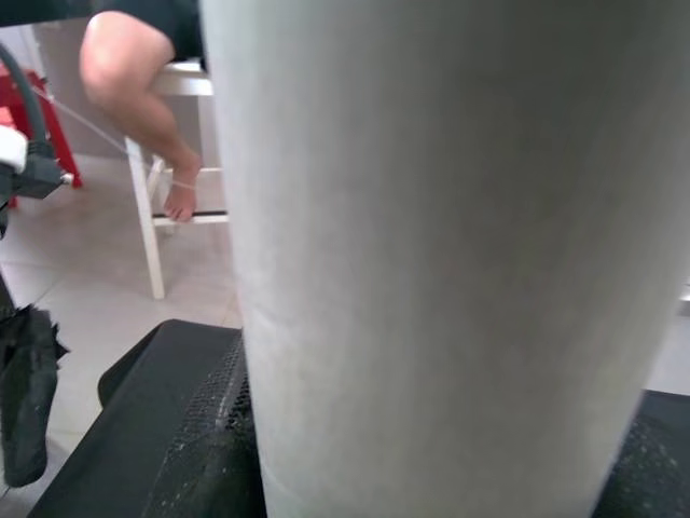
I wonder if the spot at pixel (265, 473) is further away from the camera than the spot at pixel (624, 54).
Yes.
